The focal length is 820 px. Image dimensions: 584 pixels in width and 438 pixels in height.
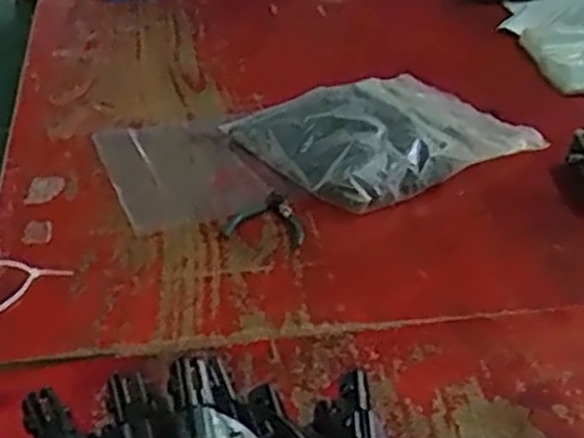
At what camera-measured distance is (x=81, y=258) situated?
3.098 feet

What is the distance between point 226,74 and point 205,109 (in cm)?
11.4

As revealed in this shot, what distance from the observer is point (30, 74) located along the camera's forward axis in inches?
52.72

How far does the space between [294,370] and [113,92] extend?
2.303 feet

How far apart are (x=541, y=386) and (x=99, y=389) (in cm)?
42.2

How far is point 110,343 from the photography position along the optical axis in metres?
0.842

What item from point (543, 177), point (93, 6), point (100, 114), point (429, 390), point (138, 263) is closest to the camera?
point (429, 390)

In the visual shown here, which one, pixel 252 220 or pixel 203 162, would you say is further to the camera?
pixel 203 162

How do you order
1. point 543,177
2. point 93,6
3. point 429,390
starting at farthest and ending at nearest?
point 93,6
point 543,177
point 429,390

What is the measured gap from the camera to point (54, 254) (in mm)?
948

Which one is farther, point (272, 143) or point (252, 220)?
point (272, 143)

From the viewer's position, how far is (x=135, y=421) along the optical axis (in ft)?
1.933

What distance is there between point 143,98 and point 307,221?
434 millimetres

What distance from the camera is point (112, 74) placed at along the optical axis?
1.404 meters

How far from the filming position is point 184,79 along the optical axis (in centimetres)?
134.5

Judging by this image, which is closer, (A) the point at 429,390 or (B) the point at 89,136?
(A) the point at 429,390

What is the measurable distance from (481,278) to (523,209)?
196 millimetres

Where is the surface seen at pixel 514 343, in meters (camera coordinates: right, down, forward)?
(0.228, 0.127, 0.842)

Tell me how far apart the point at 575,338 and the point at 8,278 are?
2.018 feet

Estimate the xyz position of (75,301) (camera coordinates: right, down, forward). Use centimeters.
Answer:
(-23.5, 8.9, 89.2)

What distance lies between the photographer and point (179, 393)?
1.969 feet

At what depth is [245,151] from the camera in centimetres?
115.2

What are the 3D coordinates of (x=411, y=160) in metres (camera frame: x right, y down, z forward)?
(0.154, -0.076, 1.062)
